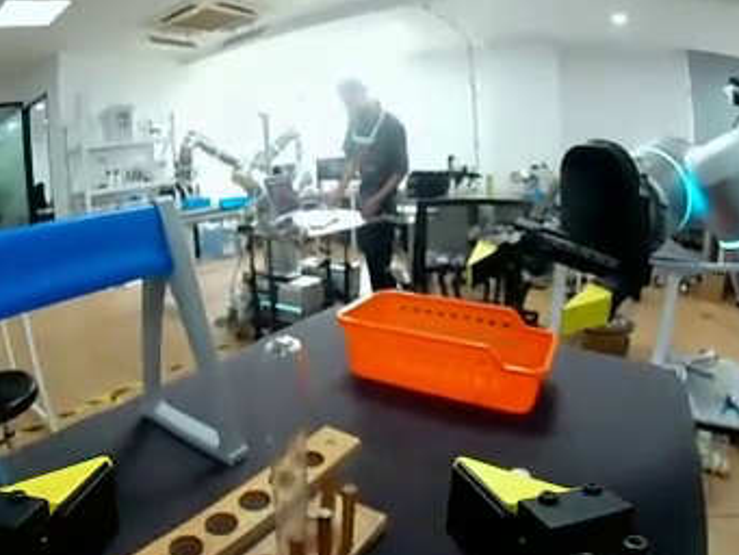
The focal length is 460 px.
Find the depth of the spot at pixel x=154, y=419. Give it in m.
0.498
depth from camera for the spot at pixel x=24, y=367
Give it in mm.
2266
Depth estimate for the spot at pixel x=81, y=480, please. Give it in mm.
75
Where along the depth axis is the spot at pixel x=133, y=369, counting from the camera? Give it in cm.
230.0
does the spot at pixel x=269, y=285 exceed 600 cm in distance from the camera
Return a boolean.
False
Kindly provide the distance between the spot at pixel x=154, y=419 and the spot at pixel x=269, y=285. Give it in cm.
203.0
